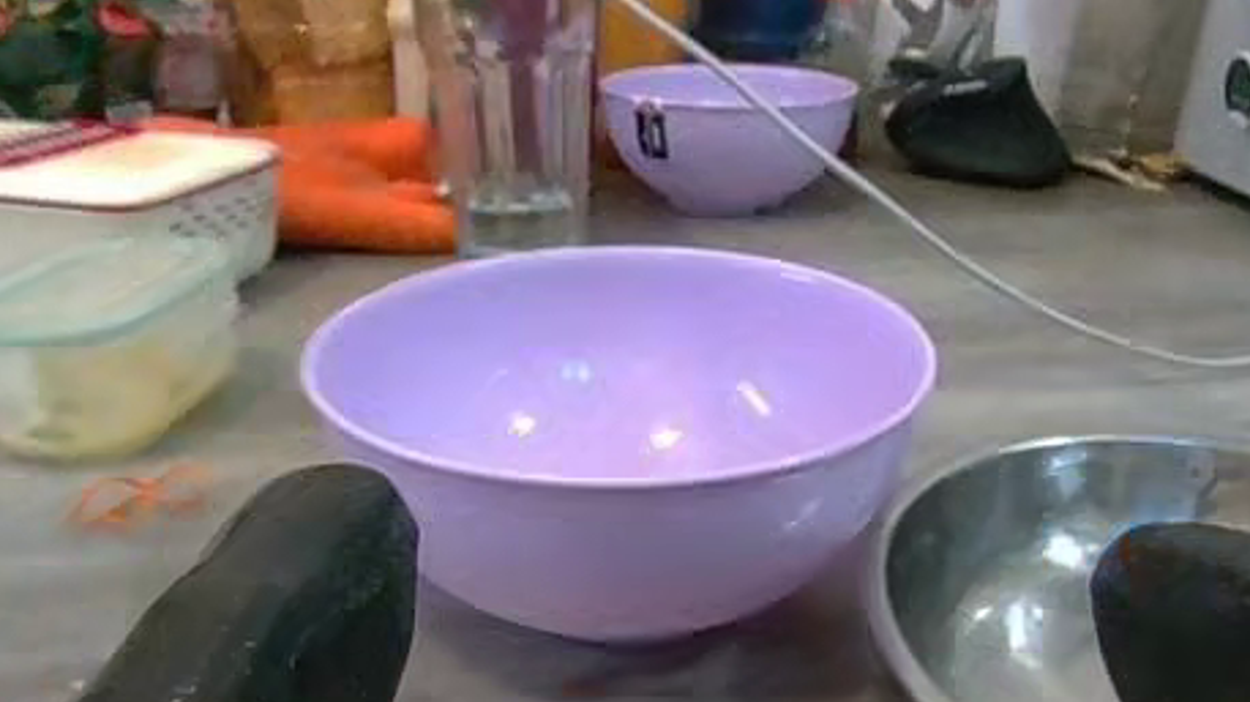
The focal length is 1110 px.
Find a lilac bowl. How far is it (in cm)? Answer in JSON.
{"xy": [634, 438], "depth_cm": 30.3}
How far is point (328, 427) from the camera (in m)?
0.22
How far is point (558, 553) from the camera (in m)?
0.21
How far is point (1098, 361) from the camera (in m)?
0.42
